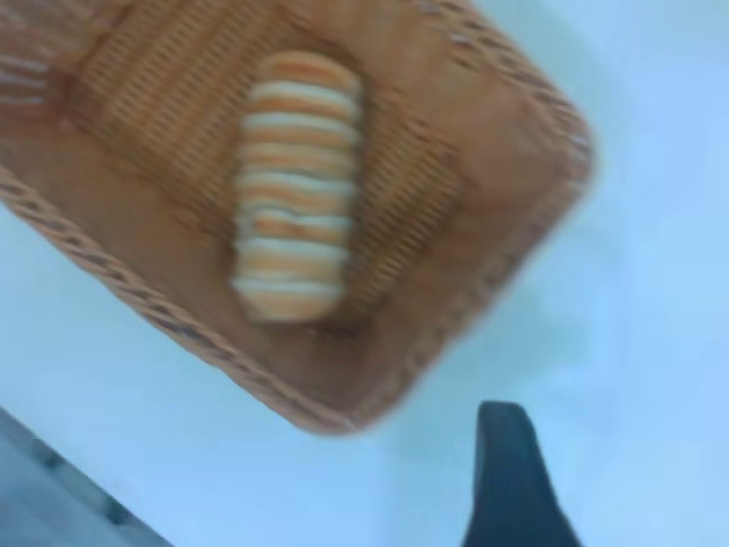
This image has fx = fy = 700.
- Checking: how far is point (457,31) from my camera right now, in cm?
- 32.7 cm
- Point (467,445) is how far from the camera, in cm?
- 42.6 cm
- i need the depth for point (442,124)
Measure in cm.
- 40.0 cm
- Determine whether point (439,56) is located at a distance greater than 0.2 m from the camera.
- yes
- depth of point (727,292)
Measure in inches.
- 16.7 in
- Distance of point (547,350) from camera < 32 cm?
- no
